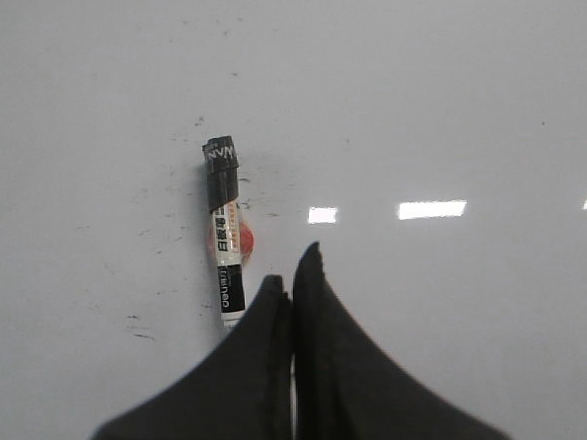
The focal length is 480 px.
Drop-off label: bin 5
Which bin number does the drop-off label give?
The label gives bin 5.

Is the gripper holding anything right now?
No, the gripper doesn't appear to be holding anything.

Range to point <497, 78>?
Approx. 13.3 in

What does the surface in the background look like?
It is a plain, shiny, whitish-grey surface with small dark smudges and bright light reflections.

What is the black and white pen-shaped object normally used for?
It looks like a marker, which is normally used for writing or drawing.

